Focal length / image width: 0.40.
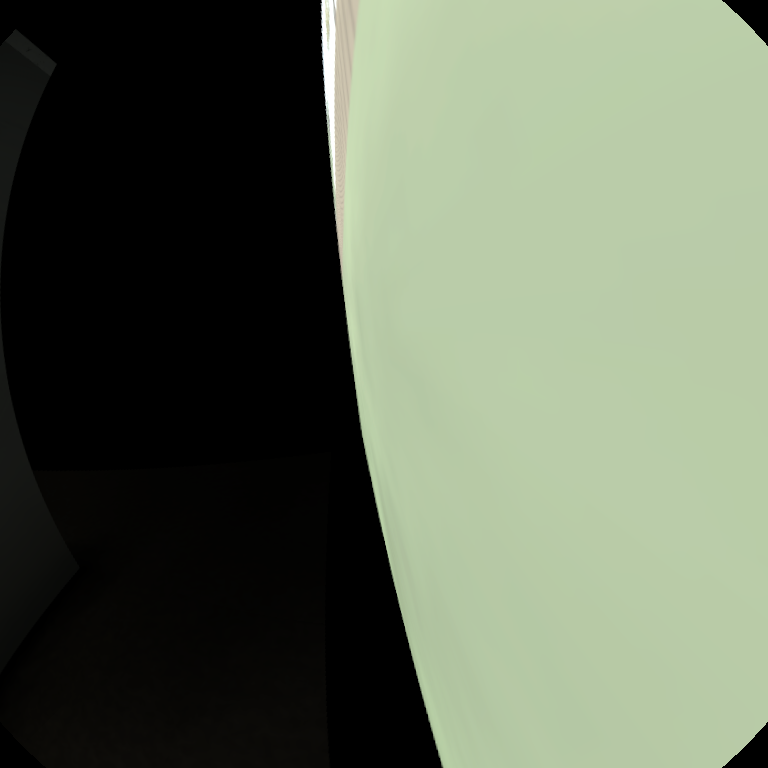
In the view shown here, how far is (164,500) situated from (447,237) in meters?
2.24

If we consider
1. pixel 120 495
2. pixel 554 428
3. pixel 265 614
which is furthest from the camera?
pixel 120 495

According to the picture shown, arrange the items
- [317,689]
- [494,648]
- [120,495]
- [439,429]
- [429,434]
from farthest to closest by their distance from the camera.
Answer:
[120,495] → [317,689] → [429,434] → [439,429] → [494,648]

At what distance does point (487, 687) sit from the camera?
11.1 cm

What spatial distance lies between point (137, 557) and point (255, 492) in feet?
2.76

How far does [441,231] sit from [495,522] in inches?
4.88

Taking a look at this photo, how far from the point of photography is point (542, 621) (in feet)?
0.23

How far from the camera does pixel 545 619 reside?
68 millimetres

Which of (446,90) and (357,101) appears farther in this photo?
(357,101)

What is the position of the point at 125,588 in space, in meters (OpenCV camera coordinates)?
(-1.134, 0.897, 0.794)

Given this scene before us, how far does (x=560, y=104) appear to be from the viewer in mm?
37

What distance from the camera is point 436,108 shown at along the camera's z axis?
0.09m

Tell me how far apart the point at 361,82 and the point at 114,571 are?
1888 millimetres

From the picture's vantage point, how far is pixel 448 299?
131mm

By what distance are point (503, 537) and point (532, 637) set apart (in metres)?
0.04

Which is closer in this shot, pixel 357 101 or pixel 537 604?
pixel 537 604

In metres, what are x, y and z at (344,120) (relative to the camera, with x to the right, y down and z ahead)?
(-0.085, -0.566, 0.489)

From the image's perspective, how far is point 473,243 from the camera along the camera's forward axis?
0.315 feet

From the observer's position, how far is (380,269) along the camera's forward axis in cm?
31.5

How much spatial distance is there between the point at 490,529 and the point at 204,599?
51.11 inches

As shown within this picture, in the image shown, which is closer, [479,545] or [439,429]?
[479,545]

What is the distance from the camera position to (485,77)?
0.179 ft

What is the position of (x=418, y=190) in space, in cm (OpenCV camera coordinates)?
(1.8, -10.3, 14.1)
